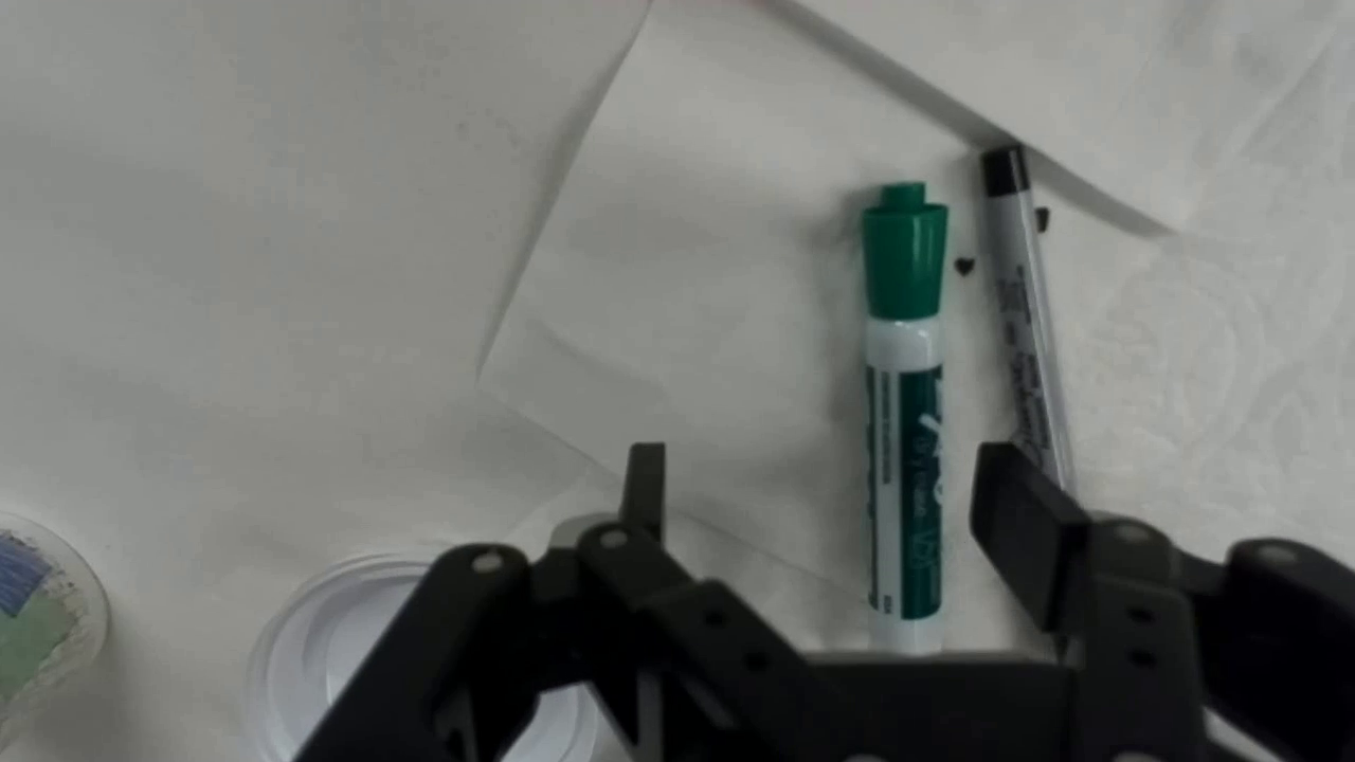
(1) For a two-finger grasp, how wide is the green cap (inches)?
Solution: 0.7 in
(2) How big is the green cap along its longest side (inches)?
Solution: 1.2 in
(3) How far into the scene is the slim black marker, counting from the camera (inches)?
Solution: 6.9 in
